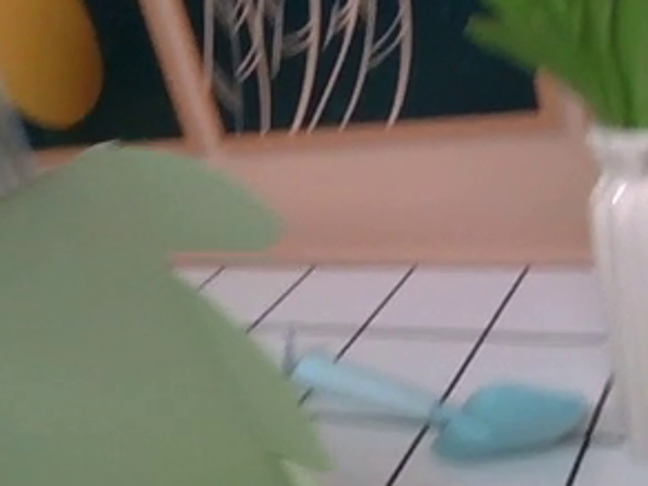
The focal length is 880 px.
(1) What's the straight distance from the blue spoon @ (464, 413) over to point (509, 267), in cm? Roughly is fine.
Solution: That's roughly 20cm.
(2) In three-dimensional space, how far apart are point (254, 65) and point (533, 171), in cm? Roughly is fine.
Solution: Around 26cm.
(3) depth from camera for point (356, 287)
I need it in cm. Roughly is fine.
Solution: 72cm from the camera.
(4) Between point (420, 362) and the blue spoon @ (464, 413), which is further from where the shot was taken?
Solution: It's point (420, 362).
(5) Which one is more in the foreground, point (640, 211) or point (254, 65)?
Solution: Point (640, 211) is nearer.
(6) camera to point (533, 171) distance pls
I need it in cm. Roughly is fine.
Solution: That's 68cm.
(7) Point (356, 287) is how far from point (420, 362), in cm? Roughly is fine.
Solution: About 14cm, straight-line.
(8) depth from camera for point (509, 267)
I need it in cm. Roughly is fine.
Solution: 68cm.
